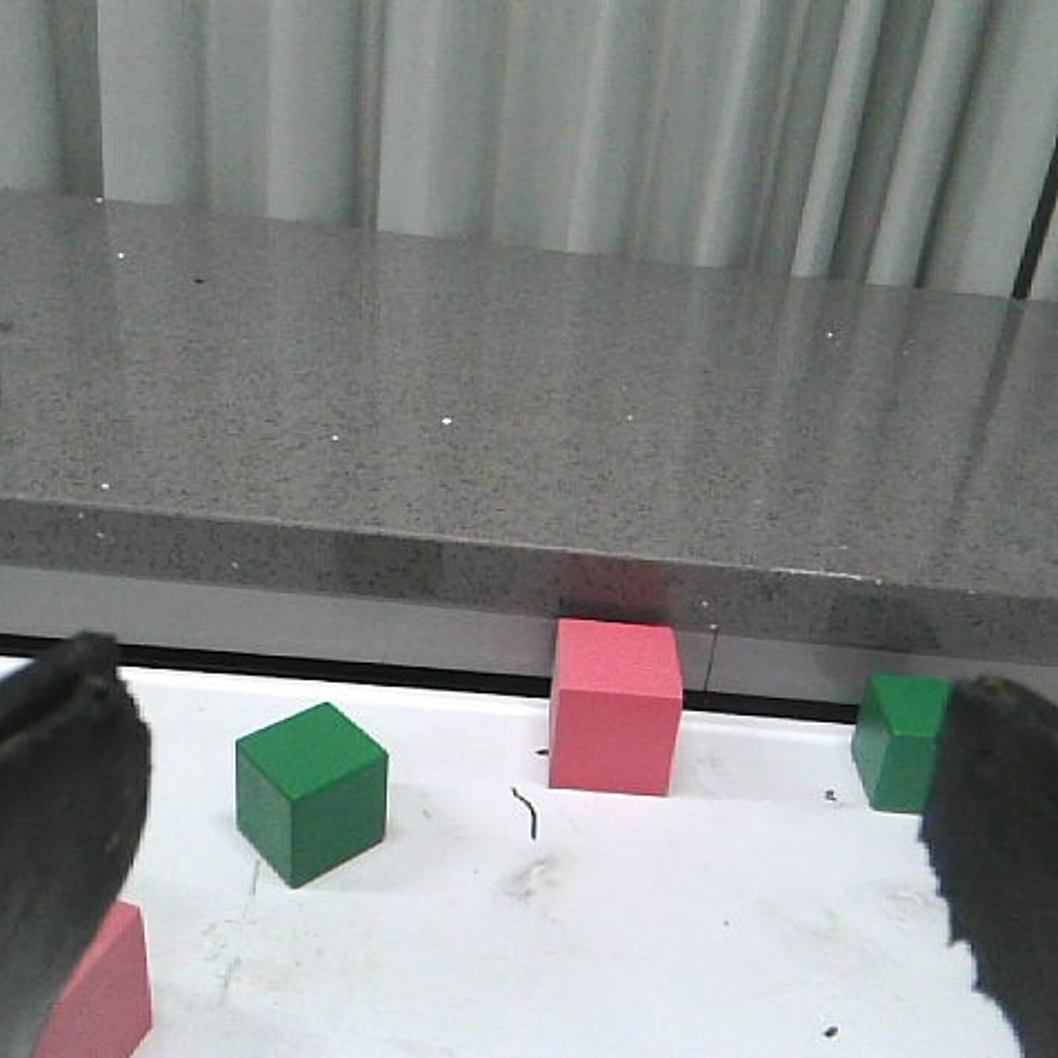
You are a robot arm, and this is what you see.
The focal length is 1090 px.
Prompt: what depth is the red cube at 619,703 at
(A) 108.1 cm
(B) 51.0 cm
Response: (B) 51.0 cm

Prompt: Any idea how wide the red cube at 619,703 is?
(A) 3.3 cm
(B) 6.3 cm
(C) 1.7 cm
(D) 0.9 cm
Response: (B) 6.3 cm

